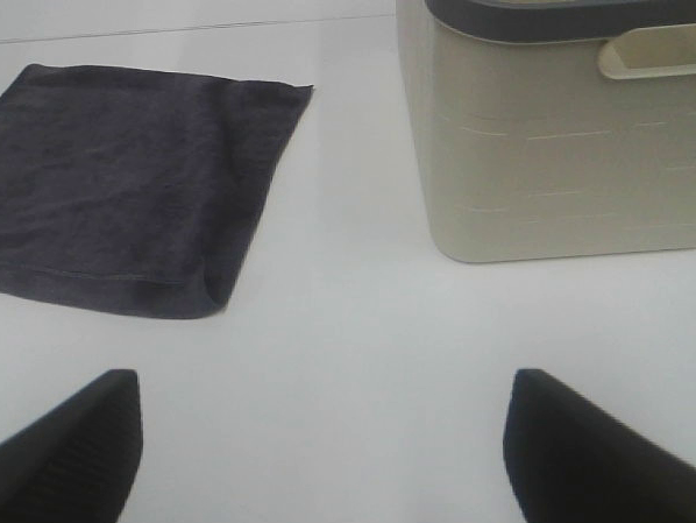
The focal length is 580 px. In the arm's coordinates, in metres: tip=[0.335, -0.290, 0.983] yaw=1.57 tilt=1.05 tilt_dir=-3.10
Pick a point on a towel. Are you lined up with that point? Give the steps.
Towel: pixel (108, 179)
Spot straight below the gripper: below the picture
Offset right in the picture ≈ -0.190 m
Offset up in the picture ≈ 0.317 m
Picture right, in the arm's axes = (cos(yaw), sin(yaw)) = (cos(1.57), sin(1.57)) = (0.001, 1.000)
Picture up, in the arm's axes = (-sin(yaw), cos(yaw)) = (-1.000, 0.001)
Move = offset right × picture right + offset up × picture up = -0.190 × (0.001, 1.000) + 0.317 × (-1.000, 0.001) = (-0.317, -0.190) m
New position = tip + move = (0.335, -0.290) + (-0.317, -0.190) = (0.018, -0.480) m
Distance to move = √((-0.317)² + (-0.190)²) = 0.370 m
Lined up (within 0.02 m)? 0.370 ≥ 0.02, so no
